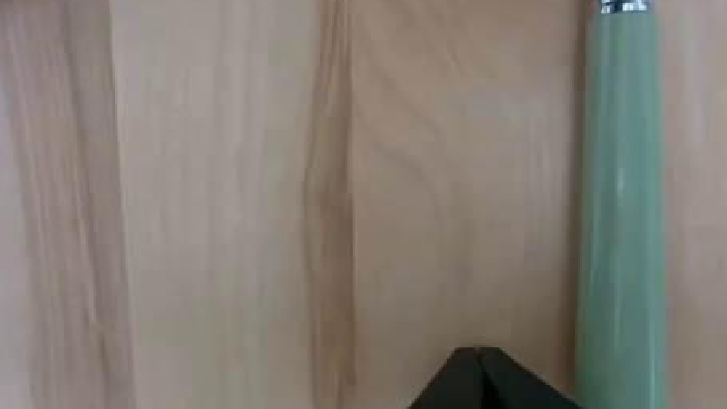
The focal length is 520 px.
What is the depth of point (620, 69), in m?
0.09
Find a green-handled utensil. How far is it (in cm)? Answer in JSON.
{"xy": [623, 229], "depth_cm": 9.4}
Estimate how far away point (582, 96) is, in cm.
9.6
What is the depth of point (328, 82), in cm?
9.4
